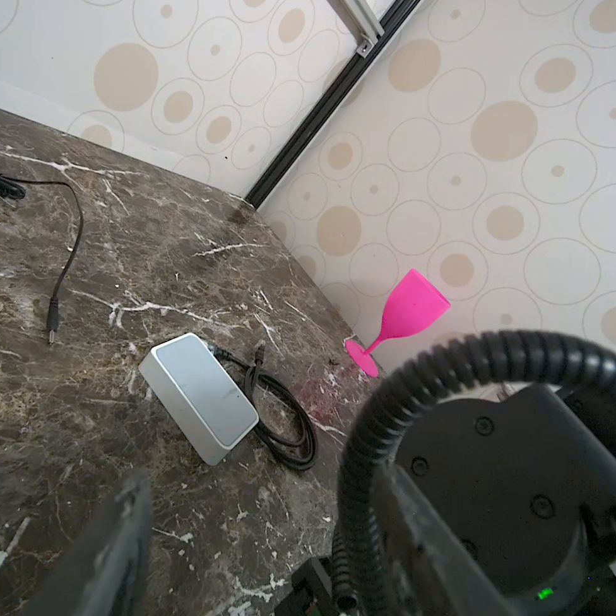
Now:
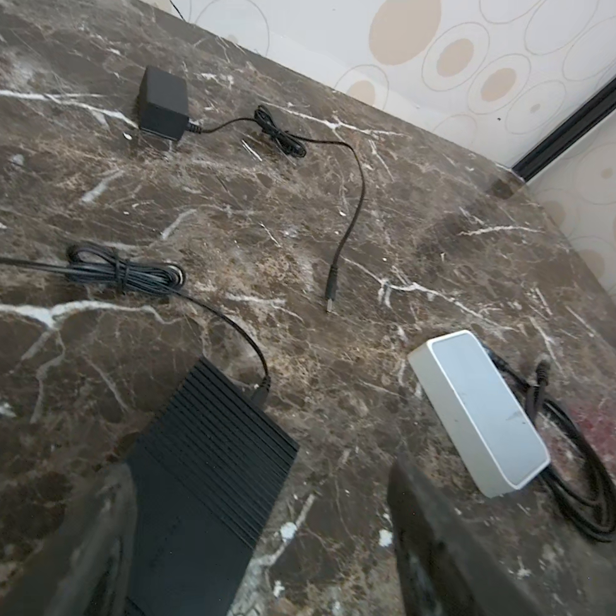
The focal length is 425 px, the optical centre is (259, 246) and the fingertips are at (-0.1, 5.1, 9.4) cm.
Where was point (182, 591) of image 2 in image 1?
out of view
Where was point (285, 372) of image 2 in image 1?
out of view
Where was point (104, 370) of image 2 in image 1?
out of view
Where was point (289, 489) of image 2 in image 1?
out of view
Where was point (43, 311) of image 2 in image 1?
out of view
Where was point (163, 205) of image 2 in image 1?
out of view
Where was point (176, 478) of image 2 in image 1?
out of view
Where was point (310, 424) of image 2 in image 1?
[26, 452]
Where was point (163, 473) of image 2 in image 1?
out of view
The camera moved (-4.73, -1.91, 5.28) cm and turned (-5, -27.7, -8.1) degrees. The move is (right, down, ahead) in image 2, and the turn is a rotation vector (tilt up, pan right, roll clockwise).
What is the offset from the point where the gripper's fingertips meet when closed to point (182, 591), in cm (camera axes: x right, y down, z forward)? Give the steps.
In image 1: out of view, so can't triangulate
Depth by eye ~ 15.9 cm
Right of the camera ~ -2.9 cm
Down from the camera ~ 12.1 cm
Offset = (right, down, depth) - fingertips = (-2.9, 12.1, 15.9) - (-0.1, 5.1, 9.4) = (-2.8, 7.0, 6.5) cm
Between the fingers? no
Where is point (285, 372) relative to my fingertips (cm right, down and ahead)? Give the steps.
In image 1: out of view, so can't triangulate
Depth by eye ~ 26.9 cm
Right of the camera ~ 1.6 cm
Down from the camera ~ 7.4 cm
Offset = (right, down, depth) - fingertips = (1.6, 7.4, 26.9) - (-0.1, 5.1, 9.4) = (1.7, 2.3, 17.5) cm
Between the fingers? no
